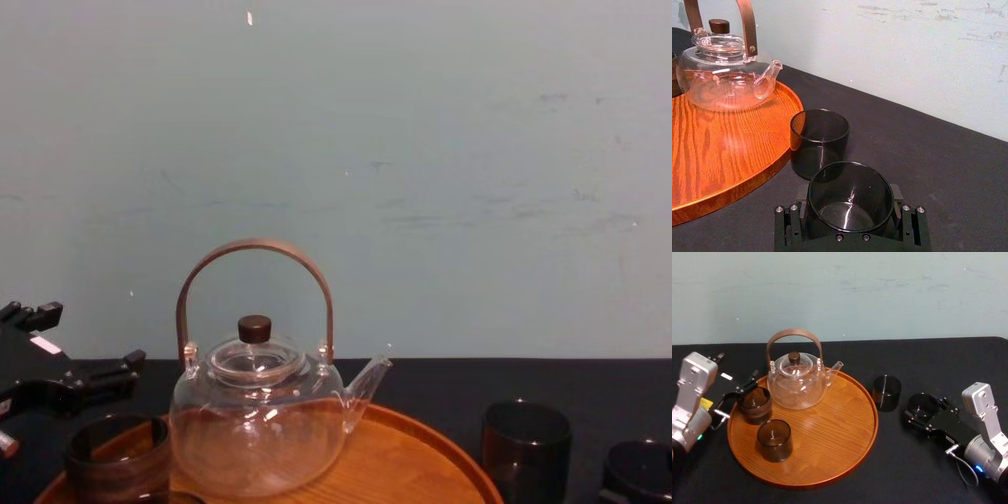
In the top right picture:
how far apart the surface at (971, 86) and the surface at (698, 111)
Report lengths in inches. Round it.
It comes to 18 in.
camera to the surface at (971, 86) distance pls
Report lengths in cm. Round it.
Estimated at 35 cm.
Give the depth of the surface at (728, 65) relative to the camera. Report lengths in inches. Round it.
Looks like 11 in.
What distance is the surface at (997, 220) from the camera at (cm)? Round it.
It's about 22 cm away.
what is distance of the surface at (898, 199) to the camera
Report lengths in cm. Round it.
About 16 cm from the camera.
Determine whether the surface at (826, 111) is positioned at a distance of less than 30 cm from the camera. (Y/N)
Y.
